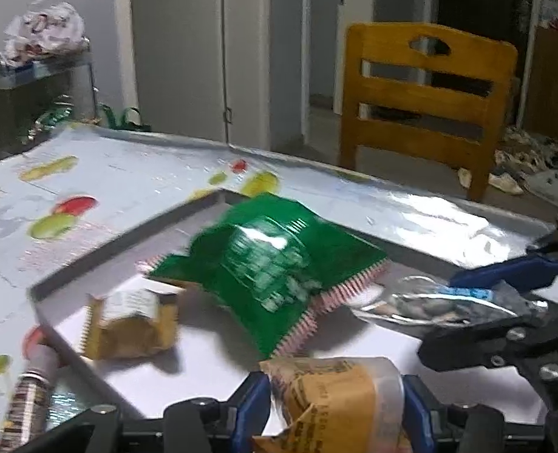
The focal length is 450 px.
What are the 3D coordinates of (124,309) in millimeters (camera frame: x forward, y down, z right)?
(255, 47, -93)

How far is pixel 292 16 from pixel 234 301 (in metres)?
2.508

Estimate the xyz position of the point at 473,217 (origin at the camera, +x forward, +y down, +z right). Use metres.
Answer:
(0.354, -0.010, 0.163)

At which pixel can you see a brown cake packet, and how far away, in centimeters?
[345,431], 10.7 centimeters

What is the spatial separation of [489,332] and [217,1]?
2.537 m

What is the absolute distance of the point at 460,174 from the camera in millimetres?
2406

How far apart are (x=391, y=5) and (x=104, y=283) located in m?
3.586

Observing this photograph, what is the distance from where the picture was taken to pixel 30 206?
1.571 ft

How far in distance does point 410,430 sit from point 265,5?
2.426m

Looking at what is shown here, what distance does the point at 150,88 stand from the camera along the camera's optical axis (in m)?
2.738

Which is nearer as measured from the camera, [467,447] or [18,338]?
[467,447]

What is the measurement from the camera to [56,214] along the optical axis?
452 mm

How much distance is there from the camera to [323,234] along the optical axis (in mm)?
258

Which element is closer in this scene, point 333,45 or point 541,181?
point 541,181

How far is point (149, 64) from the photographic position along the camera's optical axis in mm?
2653

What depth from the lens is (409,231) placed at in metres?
0.370

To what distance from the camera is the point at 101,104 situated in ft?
5.424

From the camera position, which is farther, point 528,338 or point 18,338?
point 18,338
